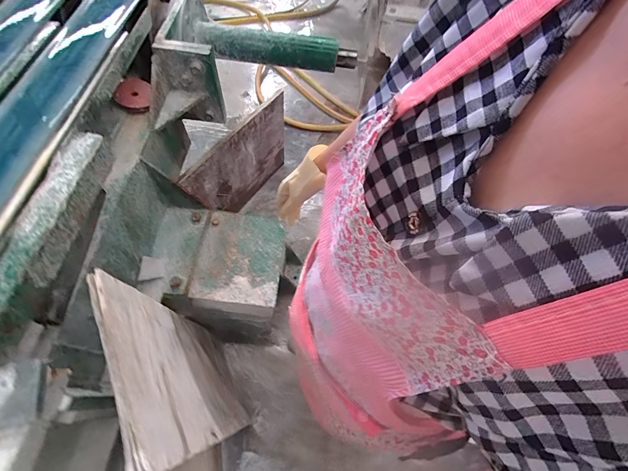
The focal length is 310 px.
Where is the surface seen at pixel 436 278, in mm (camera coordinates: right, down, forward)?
(71, 25, 182)

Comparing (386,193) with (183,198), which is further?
(183,198)

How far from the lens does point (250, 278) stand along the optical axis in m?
0.848

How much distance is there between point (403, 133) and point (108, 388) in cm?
77.1

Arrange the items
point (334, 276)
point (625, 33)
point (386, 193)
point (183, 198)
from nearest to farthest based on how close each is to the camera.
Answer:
point (625, 33) < point (386, 193) < point (334, 276) < point (183, 198)

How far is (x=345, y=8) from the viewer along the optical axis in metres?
2.122

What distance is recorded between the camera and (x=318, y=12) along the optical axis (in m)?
2.148

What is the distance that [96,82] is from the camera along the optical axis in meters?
0.602

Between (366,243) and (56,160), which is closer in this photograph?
(366,243)

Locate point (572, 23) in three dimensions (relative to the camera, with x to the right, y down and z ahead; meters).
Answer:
(0.111, -0.091, 0.135)

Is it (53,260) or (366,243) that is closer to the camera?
(366,243)

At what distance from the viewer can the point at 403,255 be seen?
0.636 ft

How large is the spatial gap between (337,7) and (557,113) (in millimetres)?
2445

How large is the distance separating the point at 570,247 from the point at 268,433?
1.108 metres

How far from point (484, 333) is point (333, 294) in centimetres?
12.7

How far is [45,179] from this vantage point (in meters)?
0.497

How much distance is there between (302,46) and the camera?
88.7cm

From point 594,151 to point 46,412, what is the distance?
2.078ft

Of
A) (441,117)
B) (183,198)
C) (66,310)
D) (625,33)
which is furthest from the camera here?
(183,198)

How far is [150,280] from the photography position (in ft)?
2.546

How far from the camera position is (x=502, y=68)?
6.28 inches

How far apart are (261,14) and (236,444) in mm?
2411

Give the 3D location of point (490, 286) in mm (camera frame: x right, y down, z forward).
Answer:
(84, 25, 151)
